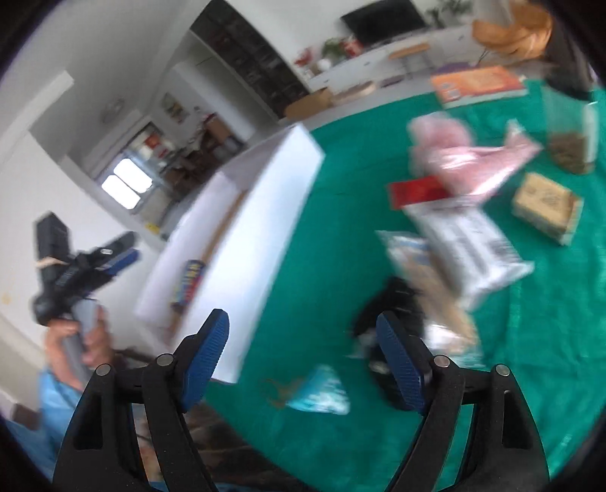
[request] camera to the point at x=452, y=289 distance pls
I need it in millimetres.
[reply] 160 millimetres
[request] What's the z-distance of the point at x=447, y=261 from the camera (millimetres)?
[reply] 168 millimetres
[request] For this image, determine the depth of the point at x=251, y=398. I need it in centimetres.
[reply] 24 centimetres
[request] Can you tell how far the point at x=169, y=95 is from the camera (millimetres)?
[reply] 3467 millimetres
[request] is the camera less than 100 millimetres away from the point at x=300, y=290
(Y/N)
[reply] N
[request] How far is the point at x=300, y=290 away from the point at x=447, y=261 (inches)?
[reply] 7 inches
